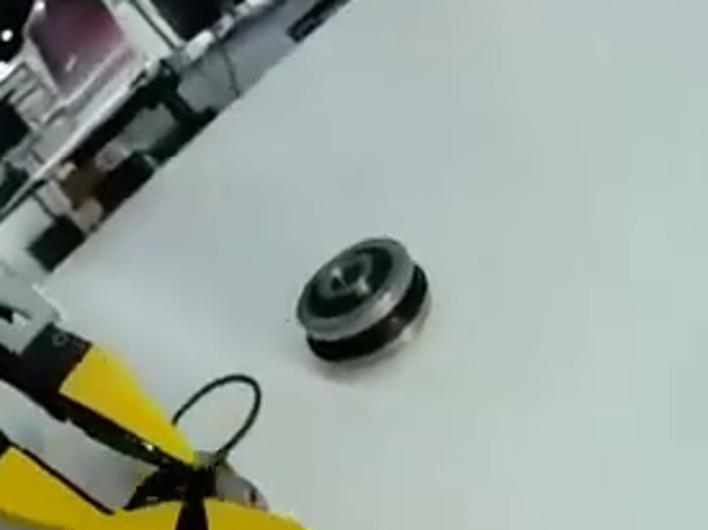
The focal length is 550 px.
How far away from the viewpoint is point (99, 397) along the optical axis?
0.456ft

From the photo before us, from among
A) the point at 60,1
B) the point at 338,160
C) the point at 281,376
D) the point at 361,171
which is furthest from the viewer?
the point at 60,1

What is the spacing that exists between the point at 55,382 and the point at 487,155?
187mm

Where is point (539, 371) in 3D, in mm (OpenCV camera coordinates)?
(48, 27, 132)

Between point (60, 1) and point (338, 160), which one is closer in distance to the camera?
point (338, 160)

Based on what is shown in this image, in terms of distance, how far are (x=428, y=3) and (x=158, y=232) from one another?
0.344 metres

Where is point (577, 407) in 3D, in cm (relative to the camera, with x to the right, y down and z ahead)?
(5.4, 3.3, 11.7)

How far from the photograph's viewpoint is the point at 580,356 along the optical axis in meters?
0.127

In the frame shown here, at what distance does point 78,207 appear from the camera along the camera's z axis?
386.8cm

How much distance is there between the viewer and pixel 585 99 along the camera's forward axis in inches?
8.29

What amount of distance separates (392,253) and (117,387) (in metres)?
0.094

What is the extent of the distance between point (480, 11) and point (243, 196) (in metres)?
0.235

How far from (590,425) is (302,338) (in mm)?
116

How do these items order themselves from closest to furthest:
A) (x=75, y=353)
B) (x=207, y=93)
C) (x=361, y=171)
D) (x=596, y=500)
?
(x=596, y=500)
(x=75, y=353)
(x=361, y=171)
(x=207, y=93)

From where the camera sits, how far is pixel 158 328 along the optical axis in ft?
0.908

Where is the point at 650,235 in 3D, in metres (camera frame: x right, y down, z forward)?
(0.087, -0.007, 0.140)

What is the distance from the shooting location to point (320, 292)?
0.586 feet

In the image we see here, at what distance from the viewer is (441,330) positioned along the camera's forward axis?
0.538ft

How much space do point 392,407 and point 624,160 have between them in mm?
112

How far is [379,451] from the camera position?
0.140 metres

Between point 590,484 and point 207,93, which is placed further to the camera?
point 207,93

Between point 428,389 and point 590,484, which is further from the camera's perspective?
point 428,389

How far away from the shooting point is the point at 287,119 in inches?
18.46
